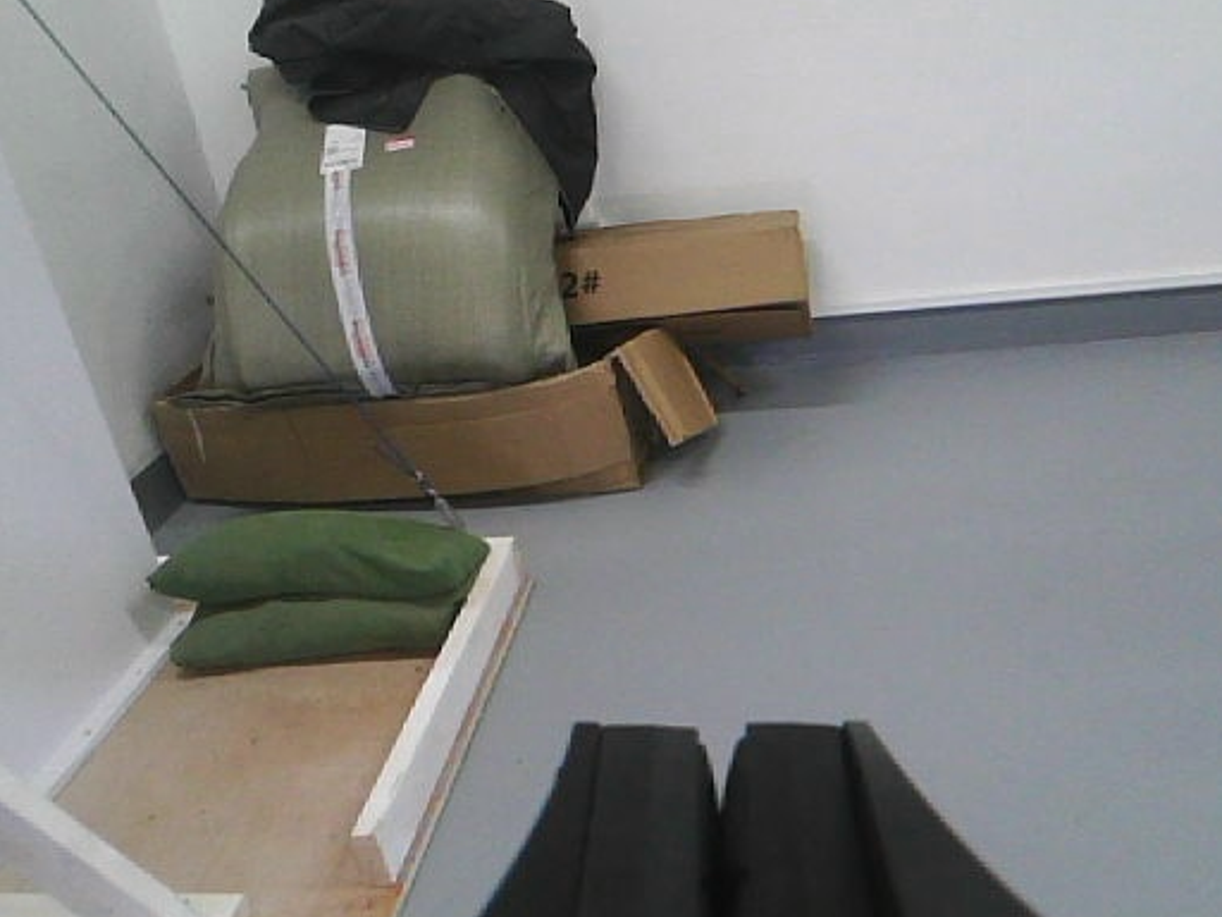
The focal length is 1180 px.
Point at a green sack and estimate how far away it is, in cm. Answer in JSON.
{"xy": [282, 552], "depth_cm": 170.2}
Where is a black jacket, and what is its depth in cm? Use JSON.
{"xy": [363, 34], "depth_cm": 204.0}
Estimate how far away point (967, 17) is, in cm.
221.9
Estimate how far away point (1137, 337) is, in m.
2.469
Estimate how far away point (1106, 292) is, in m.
2.442
